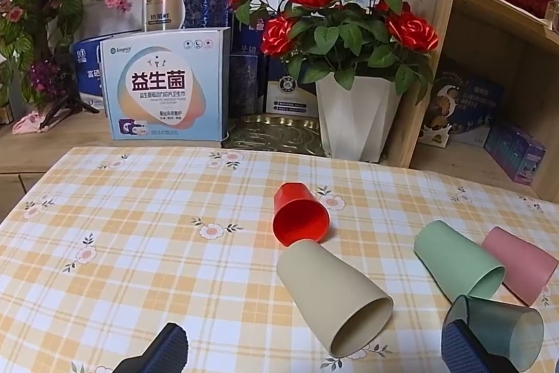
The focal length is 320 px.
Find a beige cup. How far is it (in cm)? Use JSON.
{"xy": [345, 309], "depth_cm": 23.9}
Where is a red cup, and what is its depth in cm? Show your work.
Pixel: (302, 216)
Opposite edges: (274, 214), (328, 214)
Apparent size = 328 - 274 = 54 px
True size ≈ 6.2 cm
Distance from the camera = focal length * true size / apparent size = 320 * 6.2 / 54 = 36.7 cm
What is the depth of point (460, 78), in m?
0.64
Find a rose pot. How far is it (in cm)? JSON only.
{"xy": [356, 116], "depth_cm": 51.7}
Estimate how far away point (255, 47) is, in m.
0.63
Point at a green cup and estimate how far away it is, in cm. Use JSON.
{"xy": [459, 265], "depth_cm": 31.0}
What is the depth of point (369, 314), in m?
0.29
